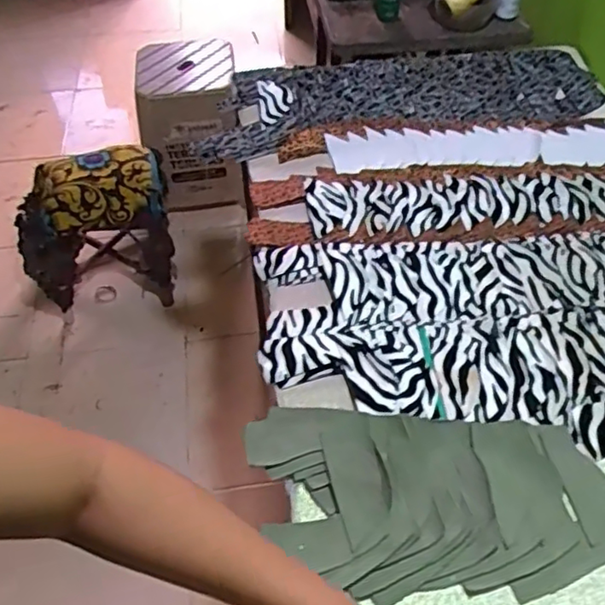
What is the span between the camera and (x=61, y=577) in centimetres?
111.7

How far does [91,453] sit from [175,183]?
1583mm

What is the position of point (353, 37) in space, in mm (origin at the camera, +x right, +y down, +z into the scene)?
(101, -525, 1196)

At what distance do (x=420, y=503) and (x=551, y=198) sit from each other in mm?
492

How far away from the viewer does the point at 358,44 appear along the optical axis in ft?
3.903

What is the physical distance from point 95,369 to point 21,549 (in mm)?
622

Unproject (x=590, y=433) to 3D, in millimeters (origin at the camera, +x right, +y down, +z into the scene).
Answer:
(292, 132, 631)

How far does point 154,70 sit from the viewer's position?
5.652 feet

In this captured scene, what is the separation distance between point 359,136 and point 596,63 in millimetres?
465

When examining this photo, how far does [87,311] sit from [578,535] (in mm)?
1460

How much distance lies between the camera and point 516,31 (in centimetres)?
122.3

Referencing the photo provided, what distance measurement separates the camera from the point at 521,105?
997 millimetres

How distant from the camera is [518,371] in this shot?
0.669 metres

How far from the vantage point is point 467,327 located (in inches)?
27.84

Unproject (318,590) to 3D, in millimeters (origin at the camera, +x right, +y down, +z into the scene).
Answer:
(10, 184, 400)

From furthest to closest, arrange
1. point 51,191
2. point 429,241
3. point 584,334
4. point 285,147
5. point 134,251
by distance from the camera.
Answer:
point 134,251
point 51,191
point 285,147
point 429,241
point 584,334

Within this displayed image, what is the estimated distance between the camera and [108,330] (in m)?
1.683

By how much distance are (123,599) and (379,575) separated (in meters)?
0.780

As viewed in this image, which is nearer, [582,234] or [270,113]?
[582,234]

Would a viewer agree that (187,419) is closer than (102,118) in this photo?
Yes

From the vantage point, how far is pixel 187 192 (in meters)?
1.901

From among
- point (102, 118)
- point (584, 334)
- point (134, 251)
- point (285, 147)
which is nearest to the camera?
point (584, 334)

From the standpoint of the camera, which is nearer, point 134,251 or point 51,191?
point 51,191
